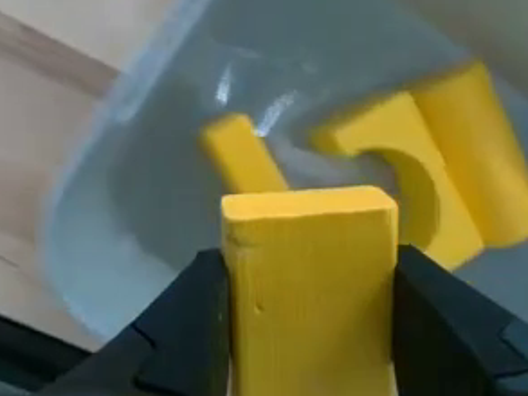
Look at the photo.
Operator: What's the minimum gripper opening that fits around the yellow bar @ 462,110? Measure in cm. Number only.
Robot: 2.4
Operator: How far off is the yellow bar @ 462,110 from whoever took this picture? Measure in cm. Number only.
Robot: 18.7
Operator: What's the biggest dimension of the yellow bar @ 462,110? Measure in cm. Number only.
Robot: 5.8
